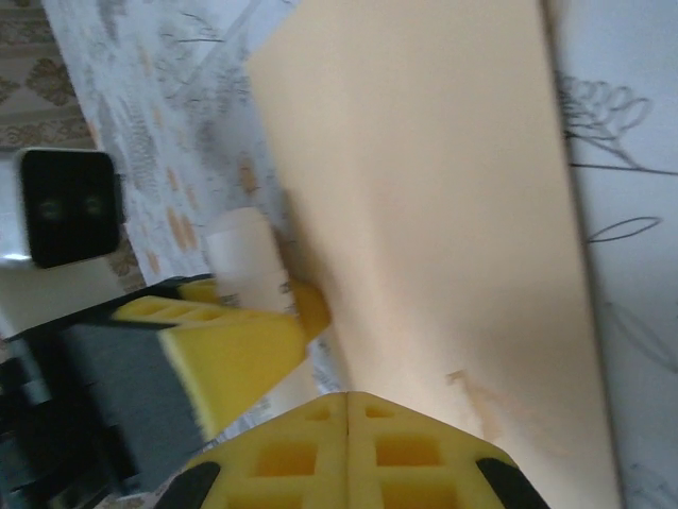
[request] How far does pixel x=112, y=492 lie from the point of view of this shot in inches?
[reply] 5.6 inches
[request] How far is pixel x=366, y=261 located from pixel x=112, y=492 in inches?
[reply] 4.7 inches
[request] Say the depth of pixel x=153, y=26. [inches]
[reply] 8.6 inches
[request] From the camera, how far is pixel x=366, y=261 in inches?
[reply] 4.9 inches
